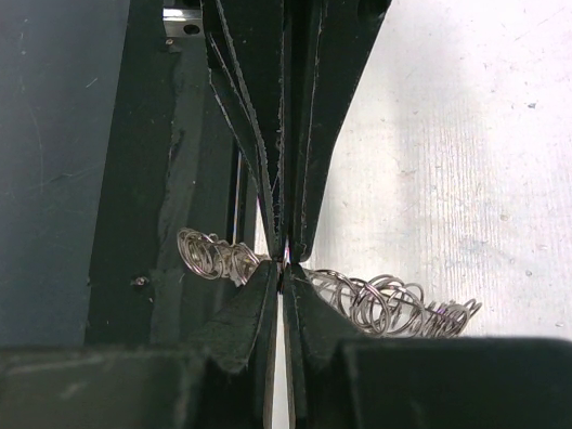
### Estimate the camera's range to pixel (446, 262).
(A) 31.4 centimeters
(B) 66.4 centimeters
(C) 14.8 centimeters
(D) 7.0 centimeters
(A)

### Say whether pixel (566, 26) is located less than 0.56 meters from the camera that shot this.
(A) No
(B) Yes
(B)

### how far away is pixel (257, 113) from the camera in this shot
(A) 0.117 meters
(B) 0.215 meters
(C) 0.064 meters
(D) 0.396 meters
(A)

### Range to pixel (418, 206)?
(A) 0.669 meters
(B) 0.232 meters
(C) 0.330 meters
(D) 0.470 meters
(C)

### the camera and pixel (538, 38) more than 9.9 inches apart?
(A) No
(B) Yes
(B)

